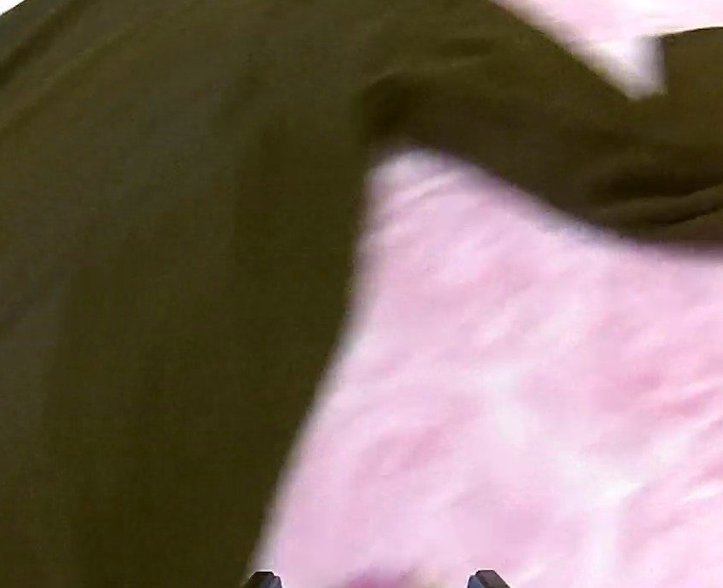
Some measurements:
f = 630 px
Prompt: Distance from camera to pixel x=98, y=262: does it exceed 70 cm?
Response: nope

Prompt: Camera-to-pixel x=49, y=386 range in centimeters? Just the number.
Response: 24.9

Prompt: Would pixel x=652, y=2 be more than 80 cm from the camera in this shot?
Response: nope

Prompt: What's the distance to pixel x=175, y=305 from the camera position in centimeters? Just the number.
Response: 26.6

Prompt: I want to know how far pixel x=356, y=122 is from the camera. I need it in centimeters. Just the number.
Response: 32.3

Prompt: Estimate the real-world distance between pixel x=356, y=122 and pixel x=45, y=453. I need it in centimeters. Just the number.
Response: 22.5

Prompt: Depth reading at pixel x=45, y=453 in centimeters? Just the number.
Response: 23.2

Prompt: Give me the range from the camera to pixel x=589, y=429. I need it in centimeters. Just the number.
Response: 21.9

